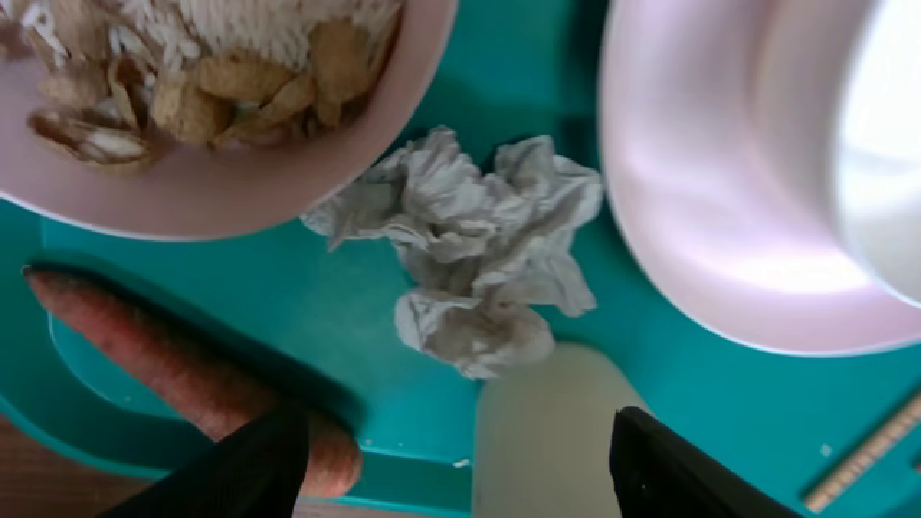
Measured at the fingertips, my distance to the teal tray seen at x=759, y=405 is 0.167 m.
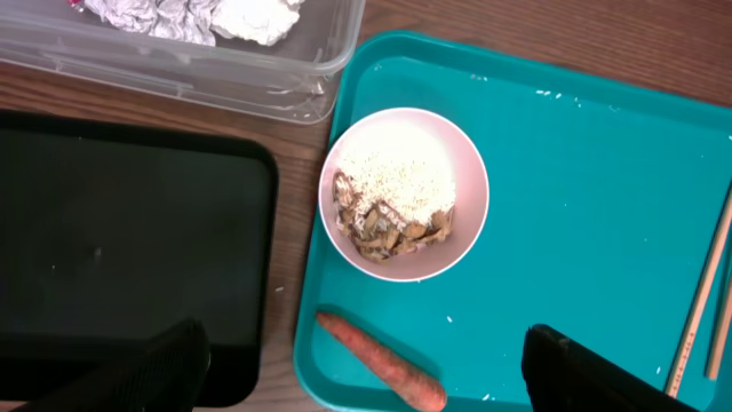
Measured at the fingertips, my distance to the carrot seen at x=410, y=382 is 0.219 m.
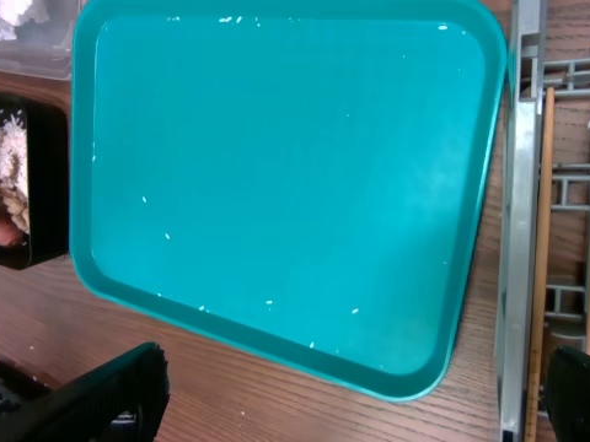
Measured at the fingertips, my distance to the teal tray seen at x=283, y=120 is 0.274 m.
